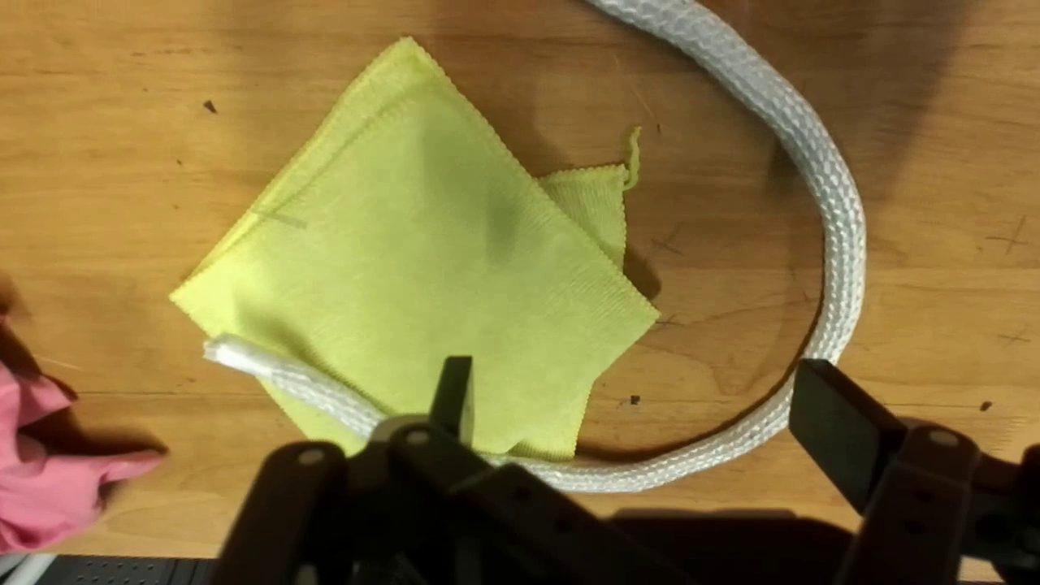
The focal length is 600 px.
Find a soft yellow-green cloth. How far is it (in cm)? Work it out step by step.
Location: (406, 258)
Edges: (282, 171), (608, 365)
Size in pixels = sqrt((608 - 282)**2 + (365 - 171)**2) = 379 px
Actual size ~ 14.3 cm
Depth = focal length * actual size / size in pixels = 600 * 14.3 / 379 = 22.6 cm
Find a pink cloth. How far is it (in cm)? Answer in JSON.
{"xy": [52, 482], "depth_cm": 30.1}
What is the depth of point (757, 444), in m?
0.279
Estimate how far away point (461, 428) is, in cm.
12.8
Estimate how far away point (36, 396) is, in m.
0.289
